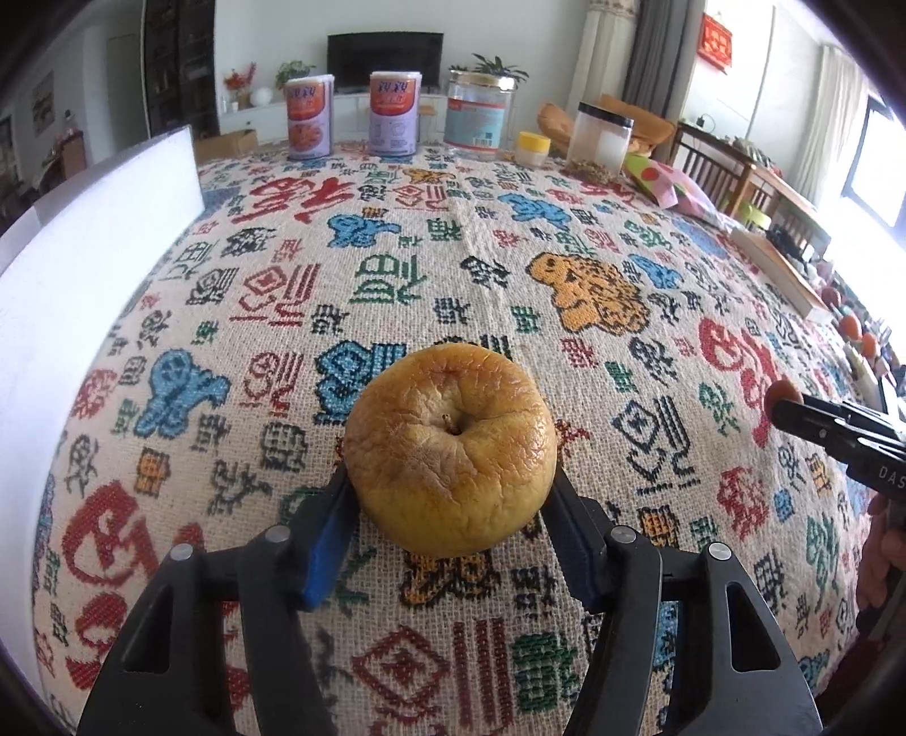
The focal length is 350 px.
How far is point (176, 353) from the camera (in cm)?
15.6
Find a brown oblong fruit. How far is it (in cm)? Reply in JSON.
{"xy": [451, 438], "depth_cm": 8.8}
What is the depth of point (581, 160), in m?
0.411
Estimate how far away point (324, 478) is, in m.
0.127
